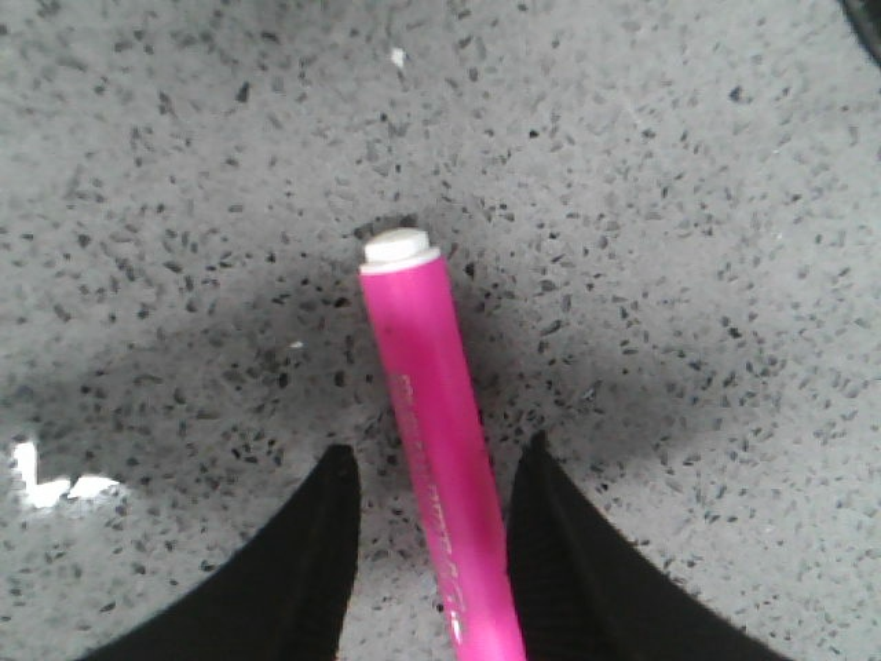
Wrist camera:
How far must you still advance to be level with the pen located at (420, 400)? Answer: around 12 mm
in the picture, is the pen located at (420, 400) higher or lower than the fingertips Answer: higher
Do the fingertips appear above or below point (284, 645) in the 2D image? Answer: above
